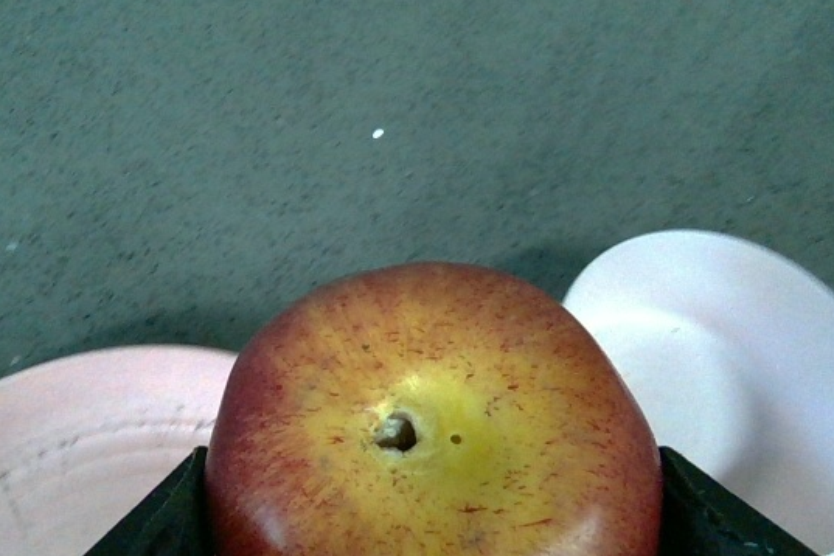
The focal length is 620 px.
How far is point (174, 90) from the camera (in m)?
0.31
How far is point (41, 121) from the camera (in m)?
0.29
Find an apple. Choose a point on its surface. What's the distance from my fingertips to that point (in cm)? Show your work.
Where the fingertips would meet: at (422, 471), depth ≈ 10.2 cm
Apple: at (434, 479), depth ≈ 7.7 cm
Forward = object depth - fingertip depth = 7.7 - 10.2 = -2.5 cm
Right of the fingertips ≈ -0.1 cm
Down from the fingertips ≈ -0.4 cm
Distance = √(forward² + right² + down²) = √((-2.5)² + (-0.1)² + (-0.4)²) = 2.5 cm
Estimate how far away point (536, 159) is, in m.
0.30
